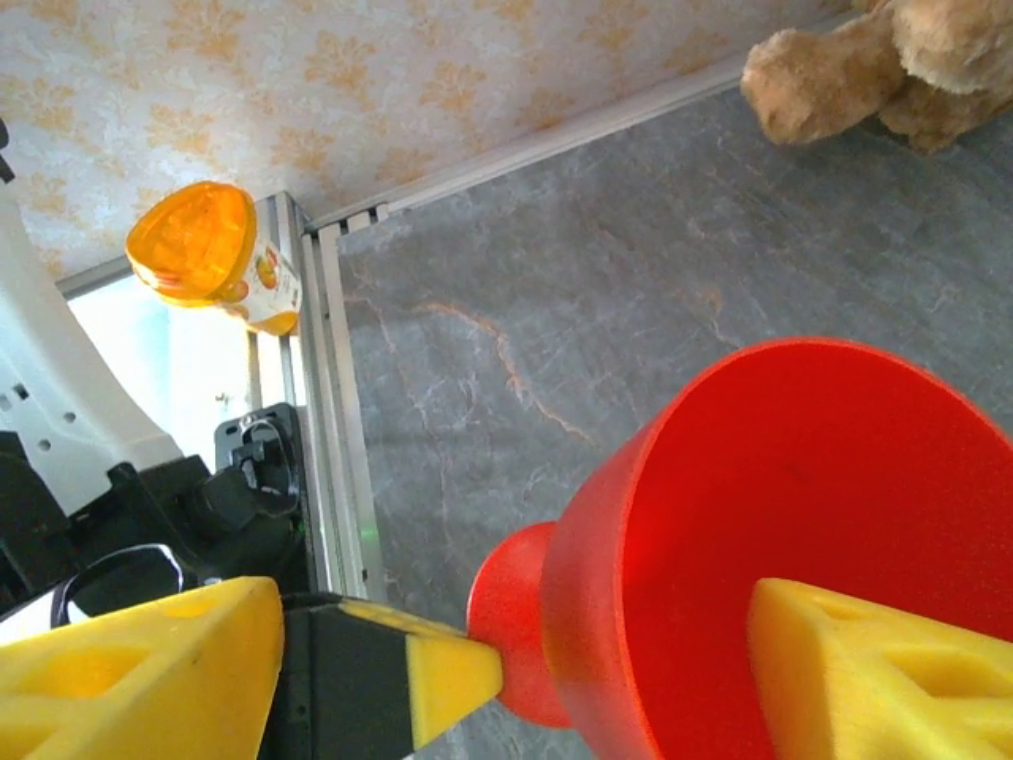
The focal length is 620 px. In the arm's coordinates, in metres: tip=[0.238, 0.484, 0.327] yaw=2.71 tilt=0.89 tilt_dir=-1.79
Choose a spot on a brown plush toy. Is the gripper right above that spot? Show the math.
Brown plush toy: at (926, 64)
Spot straight below the gripper: (549, 614)
Error right in the picture ≈ 0.173 m
Error up in the picture ≈ 0.263 m
Picture right, in the arm's axes = (cos(yaw), sin(yaw)) = (cos(2.71), sin(2.71)) = (-0.908, 0.418)
Picture up, in the arm's axes = (-sin(yaw), cos(yaw)) = (-0.418, -0.908)
Move = error right · picture right + error up · picture up = 0.173 · (-0.908, 0.418) + 0.263 · (-0.418, -0.908) = (-0.267, -0.166) m
New position = tip + move = (0.238, 0.484) + (-0.267, -0.166) = (-0.029, 0.318) m
Distance to move = √((-0.267)² + (-0.166)²) = 0.314 m
Lined up (within 0.02 m)? 0.314 ≥ 0.02, so no
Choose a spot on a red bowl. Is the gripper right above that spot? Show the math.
Red bowl: at (820, 463)
Spot straight below the gripper: (549, 614)
Error right in the picture ≈ 0.056 m
Error up in the picture ≈ 0.030 m
Picture right, in the arm's axes = (cos(yaw), sin(yaw)) = (cos(2.71), sin(2.71)) = (-0.908, 0.418)
Picture up, in the arm's axes = (-sin(yaw), cos(yaw)) = (-0.418, -0.908)
Move = error right · picture right + error up · picture up = 0.056 · (-0.908, 0.418) + 0.030 · (-0.418, -0.908) = (-0.063, -0.004) m
New position = tip + move = (0.238, 0.484) + (-0.063, -0.004) = (0.175, 0.480) m
Distance to move = √((-0.063)² + (-0.004)²) = 0.063 m
Lined up (within 0.02 m)? 0.063 ≥ 0.02, so no
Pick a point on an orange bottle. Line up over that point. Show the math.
Orange bottle: at (198, 252)
Spot straight below the gripper: (549, 614)
Error right in the picture ≈ -0.278 m
Error up in the picture ≈ 0.246 m
Picture right, in the arm's axes = (cos(yaw), sin(yaw)) = (cos(2.71), sin(2.71)) = (-0.908, 0.418)
Picture up, in the arm's axes = (-sin(yaw), cos(yaw)) = (-0.418, -0.908)
Move = error right · picture right + error up · picture up = -0.278 · (-0.908, 0.418) + 0.246 · (-0.418, -0.908) = (0.150, -0.340) m
New position = tip + move = (0.238, 0.484) + (0.150, -0.340) = (0.388, 0.144) m
Distance to move = √(0.150² + (-0.340)²) = 0.372 m
Lined up before the move (within 0.02 m)? 0.372 ≥ 0.02, so no
